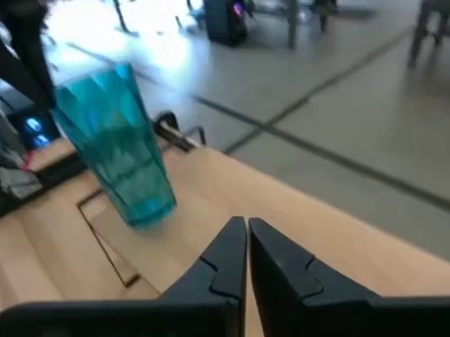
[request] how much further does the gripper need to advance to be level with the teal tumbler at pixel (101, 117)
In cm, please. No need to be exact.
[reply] Moving straight along its axis, the tool tip reaches the level of the teal tumbler at pixel (101, 117) after 20 centimetres.
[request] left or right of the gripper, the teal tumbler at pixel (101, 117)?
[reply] Relative to the end effector, the teal tumbler at pixel (101, 117) falls on the left.
